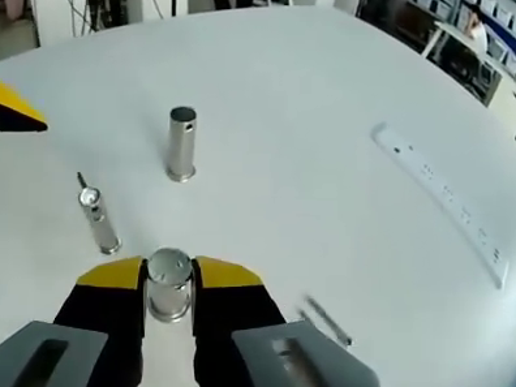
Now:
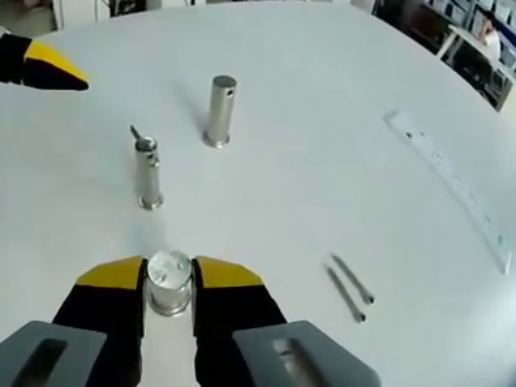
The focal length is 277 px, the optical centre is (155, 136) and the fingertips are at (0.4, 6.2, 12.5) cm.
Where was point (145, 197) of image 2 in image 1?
[102, 243]
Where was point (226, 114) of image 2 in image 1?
[187, 148]
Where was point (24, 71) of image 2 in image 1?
out of view
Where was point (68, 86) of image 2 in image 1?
[28, 128]
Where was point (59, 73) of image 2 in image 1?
[16, 115]
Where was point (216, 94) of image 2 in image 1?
[175, 128]
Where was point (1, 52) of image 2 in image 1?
out of view
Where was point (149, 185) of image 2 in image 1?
[101, 235]
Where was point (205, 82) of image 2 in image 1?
[167, 112]
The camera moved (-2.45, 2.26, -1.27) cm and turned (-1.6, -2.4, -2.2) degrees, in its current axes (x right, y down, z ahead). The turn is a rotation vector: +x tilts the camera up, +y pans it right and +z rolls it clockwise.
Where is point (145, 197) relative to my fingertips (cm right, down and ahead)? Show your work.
In image 1: (102, 243)
Lens distortion: too large to triangulate
Depth by eye: about 19.5 cm
Right of the camera = (x - centre x) * depth / focal length = (145 - 155) * 19.5 / 277 = -0.7 cm
Down from the camera = (y - centre y) * depth / focal length = (197 - 136) * 19.5 / 277 = 4.3 cm
From the fingertips = (right, down, depth) - fingertips = (-0.7, 4.3, 19.5) - (0.4, 6.2, 12.5) = (-1.1, -1.9, 7.0) cm
Would the fingertips close on that exact spot? no
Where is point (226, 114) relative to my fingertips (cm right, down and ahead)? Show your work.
In image 1: (187, 148)
Lens distortion: small
Corrected for the turn = (187, 148) rotated by (1.6, 2.4, 2.2) degrees = (198, 142)
Parallax in x = 198 - 226 = -28 px
Pixels from centre = 198 - 155 = 43 px
Depth = (focal length * move right - pixels from centre * move ahead) / parallax = (277 * (-2.45) - 43 * (-1.27)) / (-28) = (-678.65 - (-54.61)) / (-28) = -624.04 / (-28) = 22.3 cm
Right of the camera = (x - centre x) * depth / focal length = (226 - 155) * 22.3 / 277 = 5.7 cm
Down from the camera = (y - centre y) * depth / focal length = (114 - 136) * 22.3 / 277 = -1.8 cm
From the fingertips = (right, down, depth) - fingertips = (5.7, -1.8, 22.3) - (0.4, 6.2, 12.5) = (5.3, -8.0, 9.8) cm
Would the fingertips close on that exact spot? no
